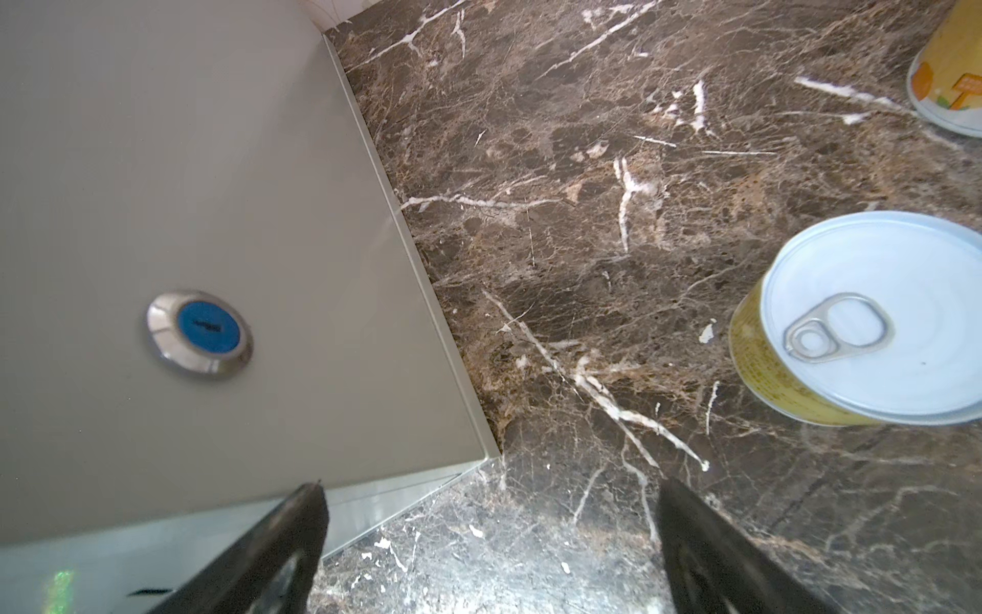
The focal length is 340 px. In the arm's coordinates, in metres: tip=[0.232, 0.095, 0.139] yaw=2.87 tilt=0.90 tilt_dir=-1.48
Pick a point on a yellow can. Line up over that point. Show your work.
Yellow can: at (876, 319)
Where the gripper would land: (576, 467)
Offset right in the image ≈ 0.126 m
Offset up in the image ≈ 0.053 m
Image right, in the arm's axes = (cos(yaw), sin(yaw)) = (cos(2.87), sin(2.87)) = (-0.963, 0.268)
Image up, in the arm's axes = (-sin(yaw), cos(yaw)) = (-0.268, -0.963)
Move = offset right × image right + offset up × image up = 0.126 × (-0.963, 0.268) + 0.053 × (-0.268, -0.963) = (-0.136, -0.017) m
New position = tip + move = (0.232, 0.095) + (-0.136, -0.017) = (0.096, 0.078) m
Distance to move = √((-0.136)² + (-0.017)²) = 0.137 m
Lined up already (within 0.02 m)? 0.137 ≥ 0.02, so no
